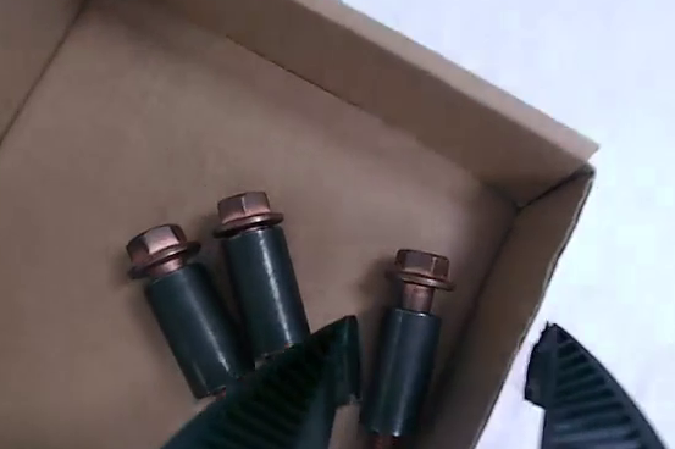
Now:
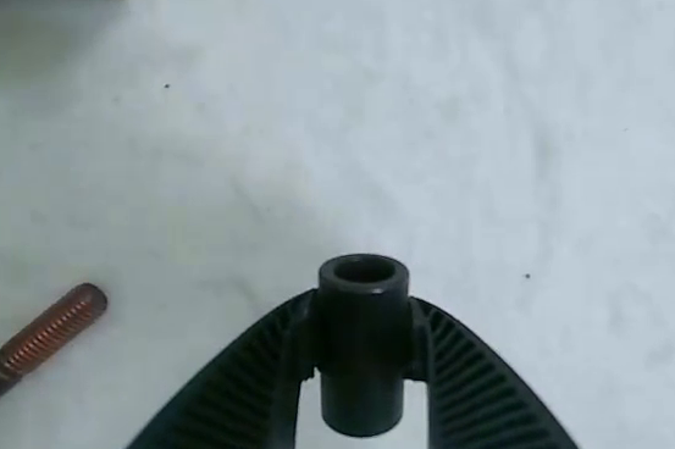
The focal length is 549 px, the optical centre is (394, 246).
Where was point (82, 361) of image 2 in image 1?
out of view
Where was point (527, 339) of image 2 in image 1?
out of view
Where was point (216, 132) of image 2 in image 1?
out of view
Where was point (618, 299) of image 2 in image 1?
out of view
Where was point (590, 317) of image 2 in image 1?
out of view
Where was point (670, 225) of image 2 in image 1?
out of view
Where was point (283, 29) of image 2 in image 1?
out of view
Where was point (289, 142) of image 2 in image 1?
out of view
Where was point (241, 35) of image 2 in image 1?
out of view
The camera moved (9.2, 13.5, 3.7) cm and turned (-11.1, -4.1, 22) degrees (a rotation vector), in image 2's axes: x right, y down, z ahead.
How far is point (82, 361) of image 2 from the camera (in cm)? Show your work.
In image 1: out of view, so can't triangulate
Estimated depth: about 14.6 cm
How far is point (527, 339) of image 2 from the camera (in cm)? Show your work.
In image 1: out of view, so can't triangulate
Estimated depth: about 15.1 cm
